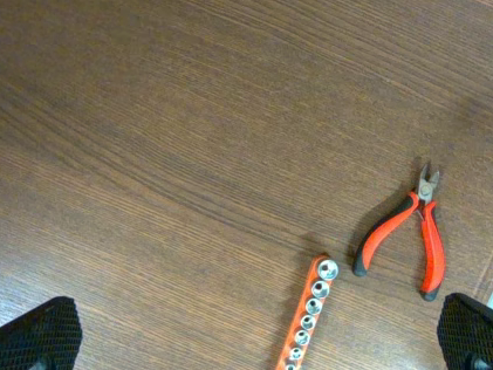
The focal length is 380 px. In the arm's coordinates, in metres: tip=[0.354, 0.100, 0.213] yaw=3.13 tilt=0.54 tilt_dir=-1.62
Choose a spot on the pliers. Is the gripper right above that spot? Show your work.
Pliers: pixel (418, 198)
Where the gripper would land: (254, 244)
Error right in the image ~ 0.136 m
Error up in the image ~ 0.039 m
Image right, in the arm's axes = (cos(yaw), sin(yaw)) = (cos(3.13), sin(3.13)) = (-1.000, 0.012)
Image up, in the arm's axes = (-sin(yaw), cos(yaw)) = (-0.012, -1.000)
Move = error right * image right + error up * image up = 0.136 * (-1.000, 0.012) + 0.039 * (-0.012, -1.000) = (-0.136, -0.037) m
Goal = tip + move = (0.354, 0.100) + (-0.136, -0.037) = (0.218, 0.063) m
Distance to move = sqrt((-0.136)**2 + (-0.037)**2) = 0.141 m
Lined up (within 0.02 m)? 0.141 >= 0.02, so no
